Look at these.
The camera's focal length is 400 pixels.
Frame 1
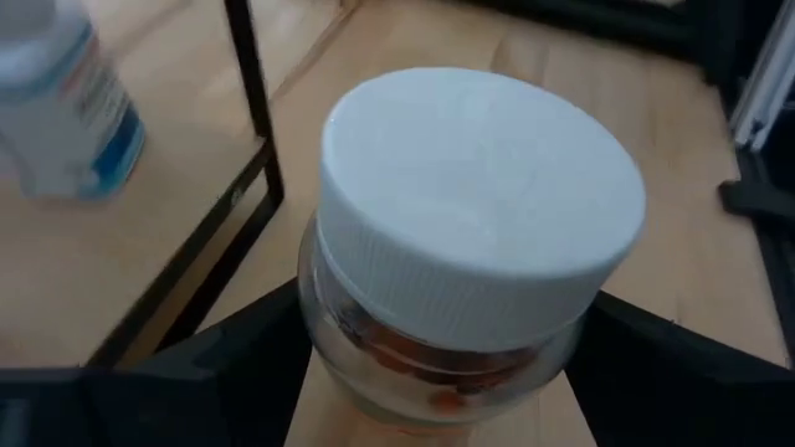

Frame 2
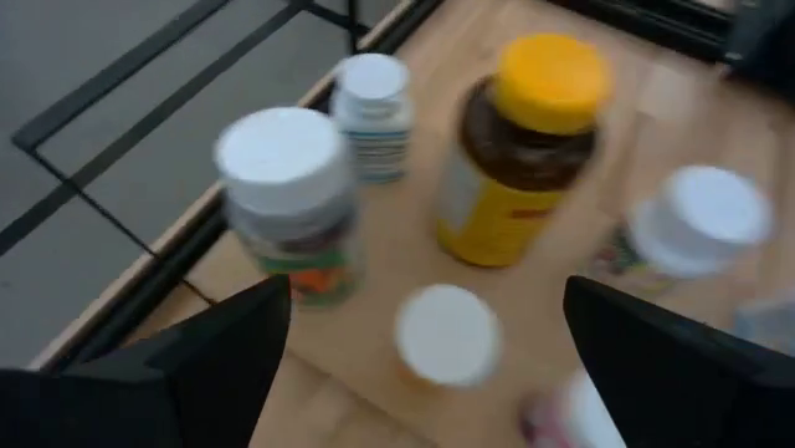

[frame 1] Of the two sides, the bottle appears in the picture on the left.
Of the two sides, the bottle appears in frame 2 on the right.
